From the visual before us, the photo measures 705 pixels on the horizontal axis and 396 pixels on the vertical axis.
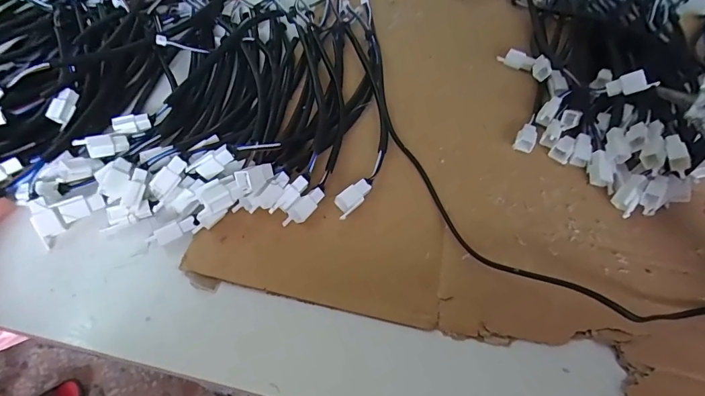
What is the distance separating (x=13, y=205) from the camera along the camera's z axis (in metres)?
0.320

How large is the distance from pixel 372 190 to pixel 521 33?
31.3 centimetres

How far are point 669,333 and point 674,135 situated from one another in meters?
0.166

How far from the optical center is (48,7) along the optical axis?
0.431 metres

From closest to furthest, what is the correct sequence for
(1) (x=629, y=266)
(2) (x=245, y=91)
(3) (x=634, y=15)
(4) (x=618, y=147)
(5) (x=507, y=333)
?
(5) (x=507, y=333), (1) (x=629, y=266), (4) (x=618, y=147), (2) (x=245, y=91), (3) (x=634, y=15)

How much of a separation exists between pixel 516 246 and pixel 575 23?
334mm

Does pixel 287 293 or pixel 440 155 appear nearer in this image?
pixel 287 293

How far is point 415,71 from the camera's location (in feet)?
1.471

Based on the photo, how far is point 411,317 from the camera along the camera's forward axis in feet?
0.945

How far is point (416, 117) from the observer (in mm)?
406

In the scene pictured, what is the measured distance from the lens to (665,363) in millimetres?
276

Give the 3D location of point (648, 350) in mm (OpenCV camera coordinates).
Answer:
(203, 105, 280)

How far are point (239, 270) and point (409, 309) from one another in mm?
127

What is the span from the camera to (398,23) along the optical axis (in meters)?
0.509

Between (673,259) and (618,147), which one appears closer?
(673,259)

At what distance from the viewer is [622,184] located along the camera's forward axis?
13.92 inches

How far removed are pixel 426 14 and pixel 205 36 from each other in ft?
0.906

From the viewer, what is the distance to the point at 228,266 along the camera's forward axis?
0.990 feet

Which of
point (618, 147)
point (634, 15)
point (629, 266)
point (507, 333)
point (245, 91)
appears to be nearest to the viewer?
point (507, 333)

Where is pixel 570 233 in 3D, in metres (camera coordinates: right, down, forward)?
(0.178, 0.029, 0.334)

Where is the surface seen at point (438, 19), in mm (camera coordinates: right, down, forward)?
(109, -228, 521)

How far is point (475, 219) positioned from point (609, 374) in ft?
0.455

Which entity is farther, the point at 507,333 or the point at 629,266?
the point at 629,266
